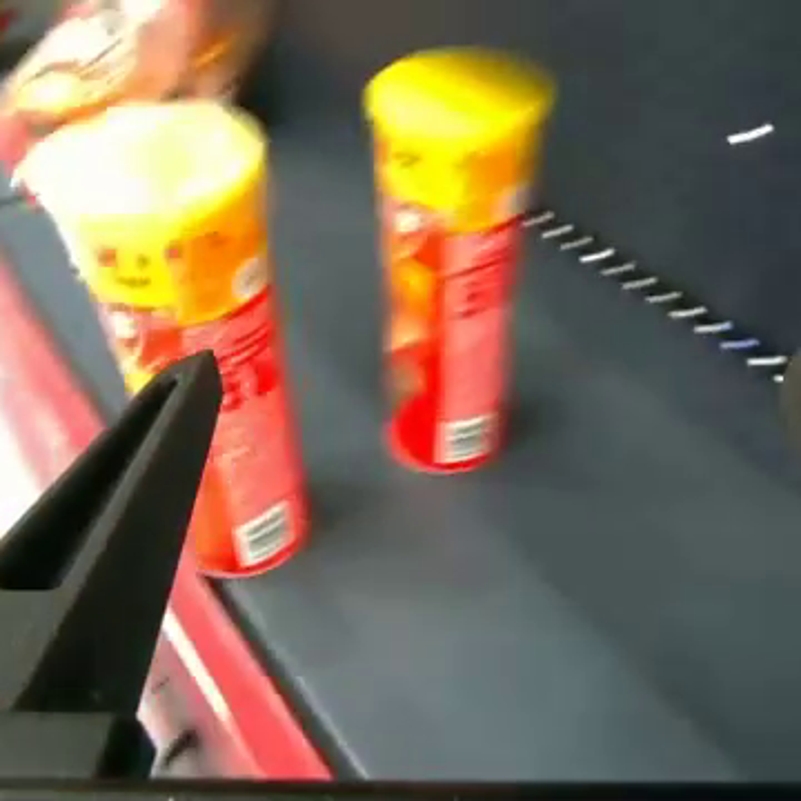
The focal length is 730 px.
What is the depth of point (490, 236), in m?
0.308
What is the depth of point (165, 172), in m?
0.222
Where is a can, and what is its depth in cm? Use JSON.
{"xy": [461, 99], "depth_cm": 28.2}
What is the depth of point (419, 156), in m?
0.279
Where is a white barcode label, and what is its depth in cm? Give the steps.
Position in the image: (263, 532)
Edge pixels: (239, 550), (288, 523)
Size in pixels = √((288 - 239)² + (550 - 523)²) = 56 px
Actual size ≈ 2.5 cm
Distance = focal length · actual size / size in pixels = 730 · 2.5 / 56 = 32.6 cm
